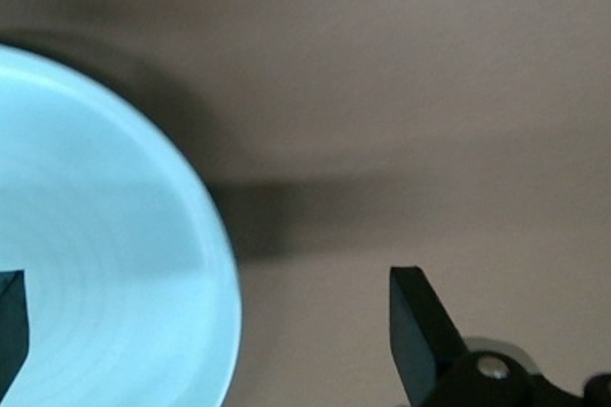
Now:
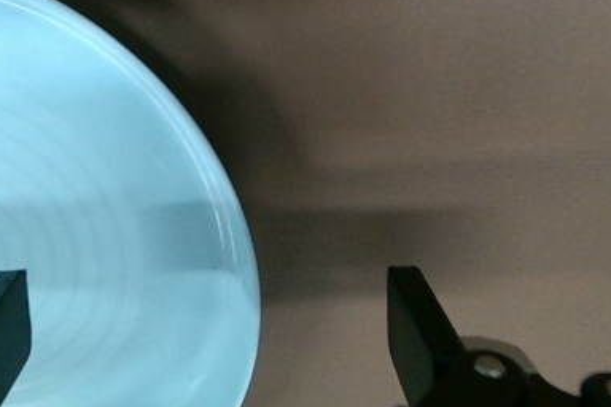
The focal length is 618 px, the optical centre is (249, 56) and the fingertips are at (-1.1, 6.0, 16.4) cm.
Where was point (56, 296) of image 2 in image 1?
[50, 291]
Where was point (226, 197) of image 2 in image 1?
[201, 202]
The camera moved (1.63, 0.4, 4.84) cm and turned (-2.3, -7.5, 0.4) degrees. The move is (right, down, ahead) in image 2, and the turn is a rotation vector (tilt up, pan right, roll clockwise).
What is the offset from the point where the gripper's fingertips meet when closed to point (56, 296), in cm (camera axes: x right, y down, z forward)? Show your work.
Same point in image 1: (50, 291)
Lens distortion: small
Corrected for the turn = (50, 291) rotated by (2.3, 7.5, -0.4) degrees = (140, 257)
Parallax in x = 140 − 56 = 84 px
Pixels from centre = 140 − 249 = -109 px
Depth = (focal length × move right − pixels from centre × move ahead) ÷ parallax = (618 × 1.63 − (-109) × 4.84) ÷ 84 = (1007.34 − (-527.56)) ÷ 84 = 1534.9 ÷ 84 = 18.3 cm
Right of the camera = (x − centre x) × depth ÷ focal length = (56 − 249) × 18.3 ÷ 618 = -5.7 cm
Down from the camera = (y − centre y) × depth ÷ focal length = (296 − 56) × 18.3 ÷ 618 = 7.1 cm
From the fingertips = (right, down, depth) − fingertips = (-5.7, 7.1, 18.3) − (-1.1, 6.0, 16.4) = (-4.6, 1.1, 1.9) cm
Is that point where the fingertips would close? no
